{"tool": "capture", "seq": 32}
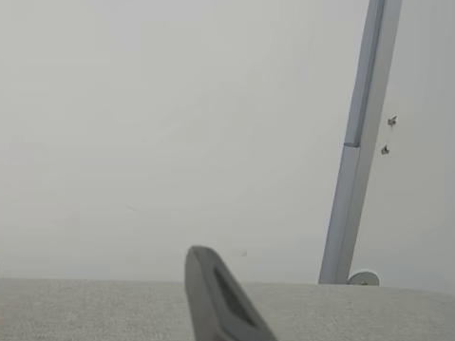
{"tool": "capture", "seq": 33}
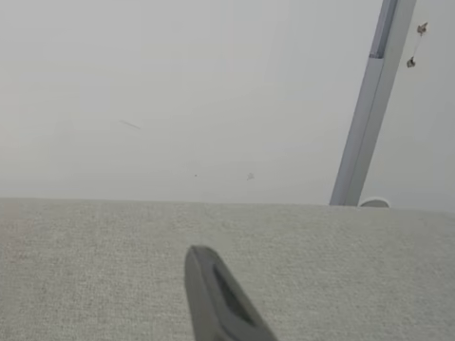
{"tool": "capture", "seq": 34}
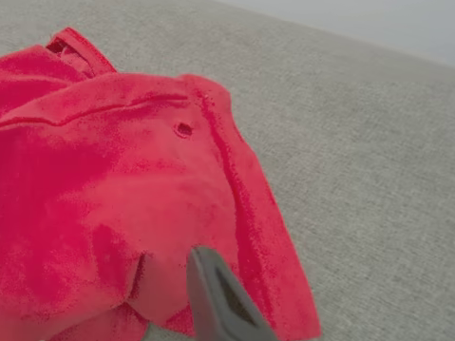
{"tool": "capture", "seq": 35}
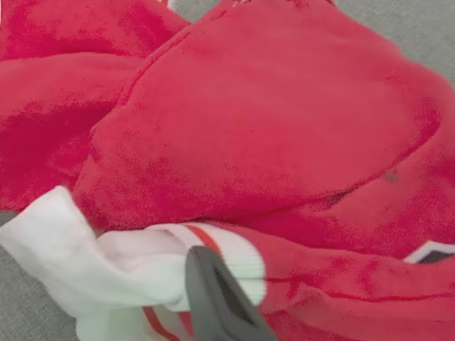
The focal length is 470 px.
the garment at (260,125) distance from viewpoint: 15.7 cm
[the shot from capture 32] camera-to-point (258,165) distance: 62.7 cm
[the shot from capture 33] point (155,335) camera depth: 24.3 cm
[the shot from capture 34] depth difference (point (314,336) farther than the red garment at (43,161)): 3.6 cm
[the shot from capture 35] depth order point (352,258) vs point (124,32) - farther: point (124,32)
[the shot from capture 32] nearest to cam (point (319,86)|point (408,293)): point (408,293)
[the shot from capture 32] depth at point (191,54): 57.0 cm
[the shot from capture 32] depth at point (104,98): 56.1 cm
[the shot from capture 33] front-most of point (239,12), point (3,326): point (3,326)
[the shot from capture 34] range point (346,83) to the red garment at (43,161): 22.6 cm
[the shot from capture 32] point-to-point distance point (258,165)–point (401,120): 21.4 cm
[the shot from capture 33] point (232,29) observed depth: 53.6 cm
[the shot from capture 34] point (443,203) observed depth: 25.8 cm
